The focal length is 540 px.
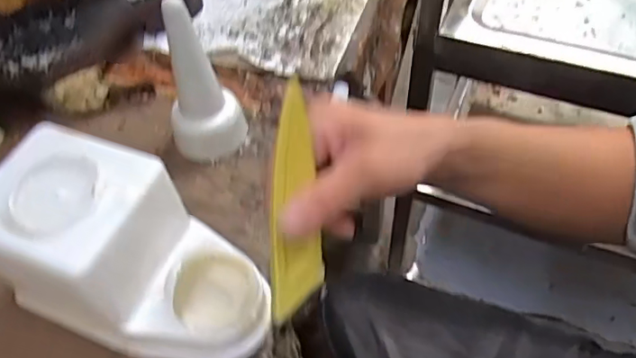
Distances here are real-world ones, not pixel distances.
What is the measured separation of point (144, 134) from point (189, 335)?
24.8 cm

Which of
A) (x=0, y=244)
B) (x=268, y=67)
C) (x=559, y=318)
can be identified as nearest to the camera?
(x=0, y=244)

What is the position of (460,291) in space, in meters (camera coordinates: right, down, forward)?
(0.257, 0.203, 0.980)

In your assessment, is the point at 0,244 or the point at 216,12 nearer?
the point at 0,244

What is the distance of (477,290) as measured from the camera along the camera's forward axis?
97.5 centimetres

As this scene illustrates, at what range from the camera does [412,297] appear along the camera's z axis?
0.633 m

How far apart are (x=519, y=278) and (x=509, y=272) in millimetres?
19

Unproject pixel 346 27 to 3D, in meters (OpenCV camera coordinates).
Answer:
(0.032, -0.171, 0.613)

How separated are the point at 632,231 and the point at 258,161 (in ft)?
1.032

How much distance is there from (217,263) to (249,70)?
0.252 m

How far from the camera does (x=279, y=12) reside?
0.644m

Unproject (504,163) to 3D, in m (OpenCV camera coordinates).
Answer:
(0.124, -0.011, 0.363)

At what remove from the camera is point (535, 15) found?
0.563 meters

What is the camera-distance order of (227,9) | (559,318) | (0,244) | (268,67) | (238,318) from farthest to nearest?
1. (559,318)
2. (227,9)
3. (268,67)
4. (238,318)
5. (0,244)

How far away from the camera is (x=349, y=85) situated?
585mm

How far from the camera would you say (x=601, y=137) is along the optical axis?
40.1 centimetres

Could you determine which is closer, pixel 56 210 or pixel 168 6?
pixel 56 210

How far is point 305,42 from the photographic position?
0.602 meters

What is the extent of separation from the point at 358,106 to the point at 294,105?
4.2 cm

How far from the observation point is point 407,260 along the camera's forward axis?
3.291ft

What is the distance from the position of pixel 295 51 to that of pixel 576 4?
0.304 meters

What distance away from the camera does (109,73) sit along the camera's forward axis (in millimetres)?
587

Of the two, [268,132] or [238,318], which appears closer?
[238,318]
